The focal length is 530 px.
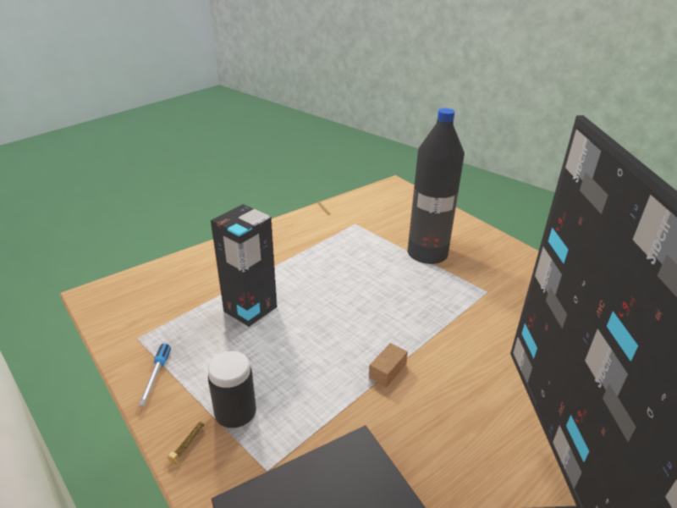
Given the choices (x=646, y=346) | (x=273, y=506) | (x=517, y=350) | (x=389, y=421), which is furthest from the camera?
(x=389, y=421)

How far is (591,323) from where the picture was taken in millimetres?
521

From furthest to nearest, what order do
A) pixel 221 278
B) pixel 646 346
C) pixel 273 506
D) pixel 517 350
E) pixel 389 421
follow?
1. pixel 221 278
2. pixel 389 421
3. pixel 517 350
4. pixel 273 506
5. pixel 646 346

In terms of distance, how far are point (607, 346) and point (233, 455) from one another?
49.2 cm

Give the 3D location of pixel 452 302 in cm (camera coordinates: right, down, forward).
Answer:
(21.5, 9.2, 99.2)

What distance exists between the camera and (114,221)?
2.740 metres

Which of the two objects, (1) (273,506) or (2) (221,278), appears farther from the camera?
(2) (221,278)

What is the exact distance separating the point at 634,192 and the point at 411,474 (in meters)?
0.454

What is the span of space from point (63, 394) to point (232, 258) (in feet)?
4.257

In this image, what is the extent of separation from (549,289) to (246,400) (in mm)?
423

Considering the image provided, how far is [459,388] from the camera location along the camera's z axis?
82.2cm

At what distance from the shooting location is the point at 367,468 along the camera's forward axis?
2.236 feet

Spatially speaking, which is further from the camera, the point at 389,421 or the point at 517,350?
the point at 389,421

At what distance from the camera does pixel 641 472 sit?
1.457 feet

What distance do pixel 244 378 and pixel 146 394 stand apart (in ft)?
0.595

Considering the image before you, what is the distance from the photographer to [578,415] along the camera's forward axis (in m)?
0.549

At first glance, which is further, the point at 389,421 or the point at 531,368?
the point at 389,421

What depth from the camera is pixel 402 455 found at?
28.39 inches

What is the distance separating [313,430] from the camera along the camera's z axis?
75.2 centimetres

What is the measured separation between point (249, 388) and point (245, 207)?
0.310 metres

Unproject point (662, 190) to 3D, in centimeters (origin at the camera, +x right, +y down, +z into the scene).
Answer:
(25.4, -5.0, 41.3)

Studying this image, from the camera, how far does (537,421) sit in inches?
30.40

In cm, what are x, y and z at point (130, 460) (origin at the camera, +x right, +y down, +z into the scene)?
(-63.0, 62.5, 159.4)
